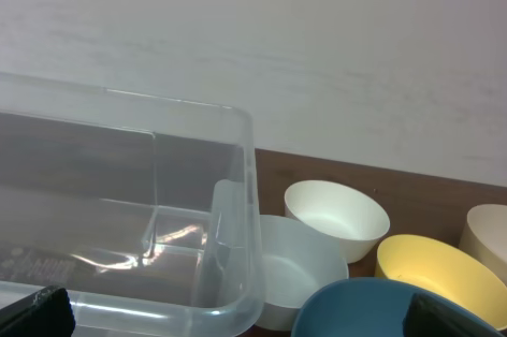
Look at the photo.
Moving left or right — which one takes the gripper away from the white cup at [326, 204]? Left.
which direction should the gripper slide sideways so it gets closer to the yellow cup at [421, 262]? Right.
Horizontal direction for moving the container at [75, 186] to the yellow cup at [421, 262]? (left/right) Right.
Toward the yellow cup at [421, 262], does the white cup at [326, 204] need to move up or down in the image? Down.
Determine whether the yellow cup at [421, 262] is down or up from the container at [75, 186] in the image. Down.
